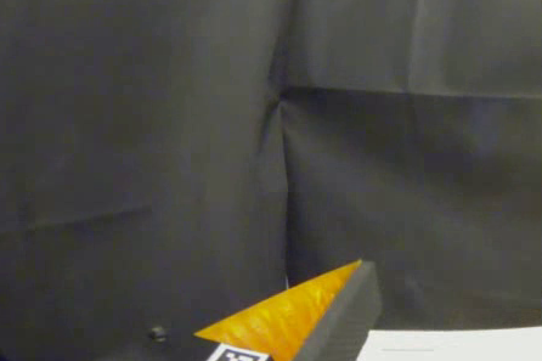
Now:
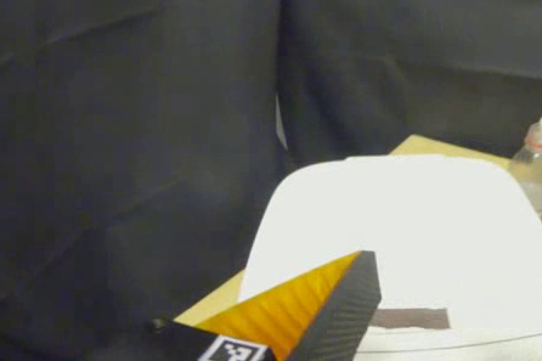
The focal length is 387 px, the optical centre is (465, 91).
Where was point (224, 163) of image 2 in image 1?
hidden
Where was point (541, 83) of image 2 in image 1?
out of view
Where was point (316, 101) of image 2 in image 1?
hidden
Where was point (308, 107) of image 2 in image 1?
hidden
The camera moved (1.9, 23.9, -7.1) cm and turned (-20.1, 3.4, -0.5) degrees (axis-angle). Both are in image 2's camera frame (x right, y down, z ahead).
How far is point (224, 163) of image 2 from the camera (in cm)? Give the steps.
In image 1: hidden, so can't triangulate
Estimated depth: about 75.2 cm
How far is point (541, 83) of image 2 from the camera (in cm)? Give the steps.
In image 1: out of view, so can't triangulate
Estimated depth: about 72.6 cm
